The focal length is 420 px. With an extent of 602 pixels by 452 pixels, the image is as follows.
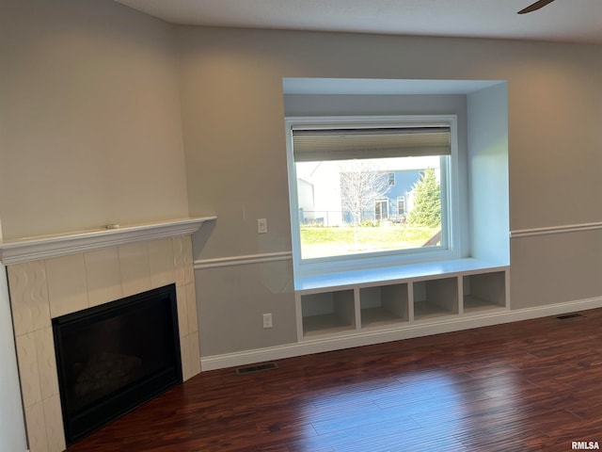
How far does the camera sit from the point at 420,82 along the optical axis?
3762 mm

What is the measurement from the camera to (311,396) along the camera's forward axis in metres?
2.85

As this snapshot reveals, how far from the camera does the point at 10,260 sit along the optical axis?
2092 mm

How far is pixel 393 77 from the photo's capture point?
11.8 feet

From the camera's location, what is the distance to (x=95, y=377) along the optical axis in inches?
105

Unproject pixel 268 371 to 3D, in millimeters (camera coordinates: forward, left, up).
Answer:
(3270, 250, -1121)

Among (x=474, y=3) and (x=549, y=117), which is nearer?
(x=474, y=3)

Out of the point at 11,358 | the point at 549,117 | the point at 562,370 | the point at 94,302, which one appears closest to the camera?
the point at 11,358

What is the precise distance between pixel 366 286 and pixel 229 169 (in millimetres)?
1531

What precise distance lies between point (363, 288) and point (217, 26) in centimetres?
254

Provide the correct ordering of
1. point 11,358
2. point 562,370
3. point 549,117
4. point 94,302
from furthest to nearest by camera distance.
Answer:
point 549,117
point 562,370
point 94,302
point 11,358

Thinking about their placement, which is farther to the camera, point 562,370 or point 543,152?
point 543,152

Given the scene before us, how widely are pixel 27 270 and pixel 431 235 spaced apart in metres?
3.68

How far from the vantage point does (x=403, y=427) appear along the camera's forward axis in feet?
7.97

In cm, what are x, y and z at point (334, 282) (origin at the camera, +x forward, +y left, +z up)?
(376, -30, -50)

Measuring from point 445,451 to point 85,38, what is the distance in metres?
3.11

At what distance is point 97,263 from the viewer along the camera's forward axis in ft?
8.40

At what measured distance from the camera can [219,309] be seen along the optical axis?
11.0 feet

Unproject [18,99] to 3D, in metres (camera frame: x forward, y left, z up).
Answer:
(2.25, 1.50, 0.67)

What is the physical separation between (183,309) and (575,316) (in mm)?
3715

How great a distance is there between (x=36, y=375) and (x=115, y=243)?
817 millimetres

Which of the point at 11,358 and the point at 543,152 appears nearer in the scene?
the point at 11,358

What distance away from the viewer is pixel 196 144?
3213mm
